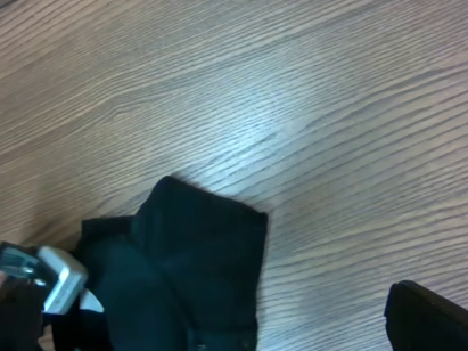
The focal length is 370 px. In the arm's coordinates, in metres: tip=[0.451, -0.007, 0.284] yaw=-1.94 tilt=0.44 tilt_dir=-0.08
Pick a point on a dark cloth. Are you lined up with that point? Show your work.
Dark cloth: pixel (172, 258)
Going straight down, the gripper lands at: (252, 196)
Offset right in the image ≈ -0.072 m
Offset up in the image ≈ -0.053 m
Image right, in the arm's axes = (cos(yaw), sin(yaw)) = (cos(-1.94), sin(-1.94)) = (-0.361, -0.933)
Image up, in the arm's axes = (-sin(yaw), cos(yaw)) = (0.933, -0.361)
Move = offset right * image right + offset up * image up = -0.072 * (-0.361, -0.933) + (-0.053) * (0.933, -0.361) = (-0.023, 0.086) m
Goal = tip + move = (0.451, -0.007) + (-0.023, 0.086) = (0.428, 0.079) m
Distance to move = sqrt((-0.023)^2 + 0.086^2) = 0.089 m
Lined up (within 0.02 m)? 0.089 >= 0.02, so no
